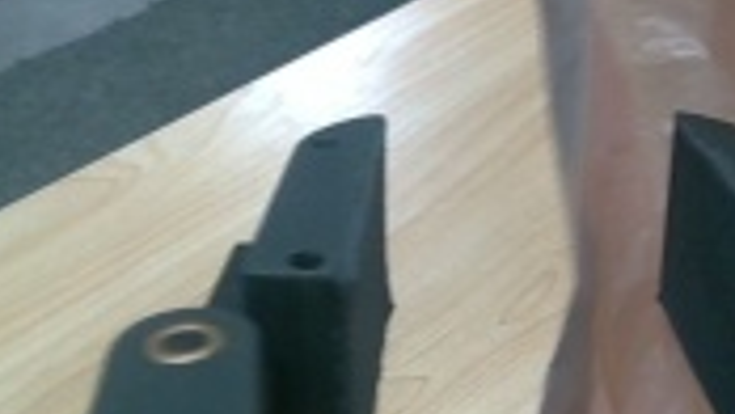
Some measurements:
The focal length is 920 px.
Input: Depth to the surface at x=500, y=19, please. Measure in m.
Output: 0.507 m.
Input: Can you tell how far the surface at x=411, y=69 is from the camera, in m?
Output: 0.475 m.
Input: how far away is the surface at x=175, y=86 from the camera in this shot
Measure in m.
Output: 1.429 m.
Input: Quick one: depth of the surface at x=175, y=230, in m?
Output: 0.399 m.
